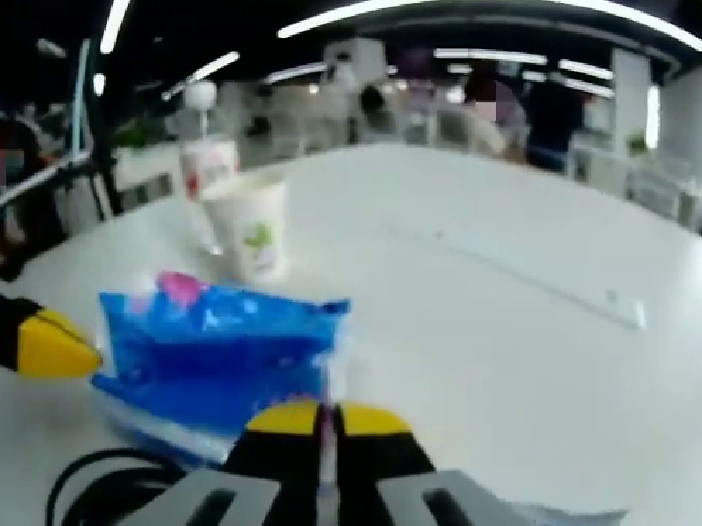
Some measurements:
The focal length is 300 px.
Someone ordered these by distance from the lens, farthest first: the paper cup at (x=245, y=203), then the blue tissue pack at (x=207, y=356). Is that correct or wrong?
Correct.

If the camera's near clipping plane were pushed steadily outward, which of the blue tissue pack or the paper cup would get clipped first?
The blue tissue pack.

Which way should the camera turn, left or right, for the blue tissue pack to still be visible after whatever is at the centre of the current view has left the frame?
Left.

